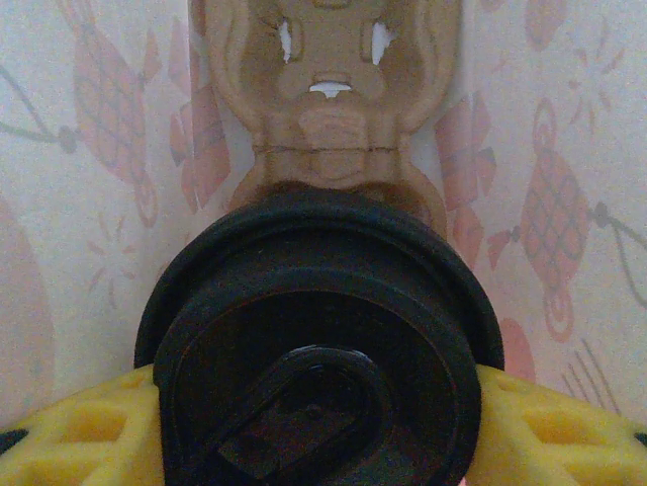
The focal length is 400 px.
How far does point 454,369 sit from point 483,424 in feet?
0.039

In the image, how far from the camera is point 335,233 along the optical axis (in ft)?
0.276

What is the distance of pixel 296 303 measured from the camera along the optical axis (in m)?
0.076

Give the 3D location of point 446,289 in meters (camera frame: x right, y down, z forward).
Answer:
(0.026, 0.011, 0.088)

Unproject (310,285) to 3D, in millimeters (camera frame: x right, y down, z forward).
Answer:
(-3, 8, 70)

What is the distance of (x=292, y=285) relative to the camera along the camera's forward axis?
2.76 inches

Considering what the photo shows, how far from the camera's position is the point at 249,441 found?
0.084 meters

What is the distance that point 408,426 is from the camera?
0.267ft

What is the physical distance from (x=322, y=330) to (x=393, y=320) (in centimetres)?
1.4

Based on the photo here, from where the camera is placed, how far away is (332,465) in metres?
0.082

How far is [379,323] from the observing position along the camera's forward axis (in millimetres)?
76

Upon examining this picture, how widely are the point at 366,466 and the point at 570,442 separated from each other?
1.54 inches

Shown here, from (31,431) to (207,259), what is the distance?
0.134ft

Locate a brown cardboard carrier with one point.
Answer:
(329,122)

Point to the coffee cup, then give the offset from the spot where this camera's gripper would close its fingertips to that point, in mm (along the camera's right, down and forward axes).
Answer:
(318,305), offset (-2, -23, -18)

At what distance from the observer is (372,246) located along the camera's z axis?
82mm
